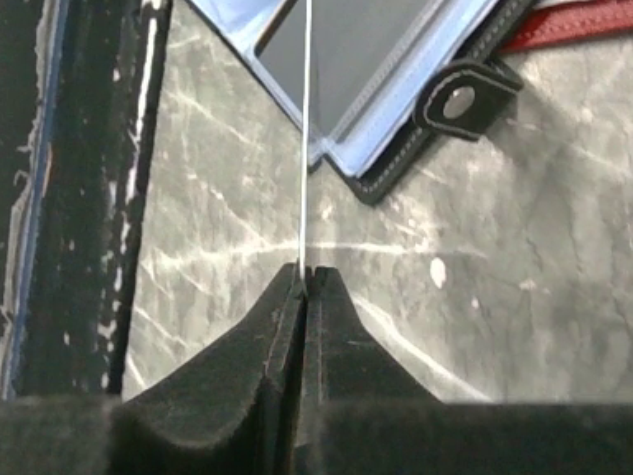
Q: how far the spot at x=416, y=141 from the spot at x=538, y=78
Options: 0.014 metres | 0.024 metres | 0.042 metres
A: 0.042 metres
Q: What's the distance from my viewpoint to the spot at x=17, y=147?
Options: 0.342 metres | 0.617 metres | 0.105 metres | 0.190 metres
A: 0.342 metres
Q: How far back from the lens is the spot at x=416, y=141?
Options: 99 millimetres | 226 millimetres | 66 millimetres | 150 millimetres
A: 226 millimetres
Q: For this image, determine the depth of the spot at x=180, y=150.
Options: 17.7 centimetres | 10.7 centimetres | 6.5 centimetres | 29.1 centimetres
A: 29.1 centimetres
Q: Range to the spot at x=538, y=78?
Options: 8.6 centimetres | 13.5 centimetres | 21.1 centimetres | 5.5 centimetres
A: 21.1 centimetres
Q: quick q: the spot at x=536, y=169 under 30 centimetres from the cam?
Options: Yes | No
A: Yes
